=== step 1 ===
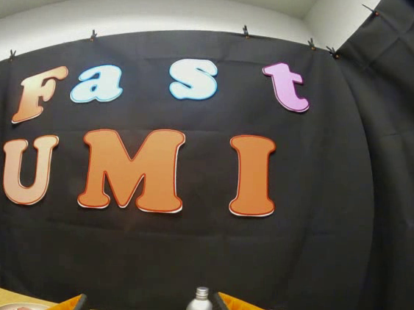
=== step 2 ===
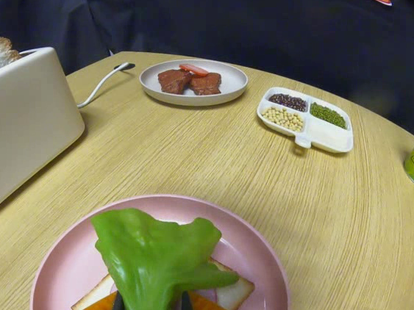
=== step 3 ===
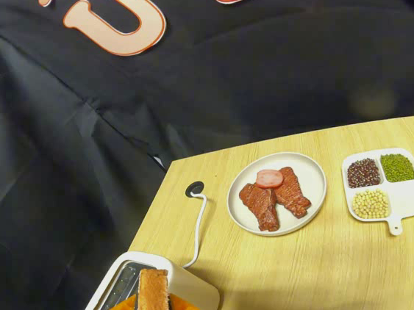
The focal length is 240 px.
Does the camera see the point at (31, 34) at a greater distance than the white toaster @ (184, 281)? Yes
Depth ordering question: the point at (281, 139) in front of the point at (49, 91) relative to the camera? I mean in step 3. Yes
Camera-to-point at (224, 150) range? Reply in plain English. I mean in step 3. I'd estimate 706mm.
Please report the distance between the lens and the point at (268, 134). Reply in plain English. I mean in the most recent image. I'd say 791mm.
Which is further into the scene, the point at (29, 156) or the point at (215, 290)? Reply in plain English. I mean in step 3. The point at (29, 156) is further.
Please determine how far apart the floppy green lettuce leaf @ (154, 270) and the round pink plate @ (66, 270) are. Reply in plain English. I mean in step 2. 93mm or so.
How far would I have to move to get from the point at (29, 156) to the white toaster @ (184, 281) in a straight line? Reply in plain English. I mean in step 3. Around 801mm.
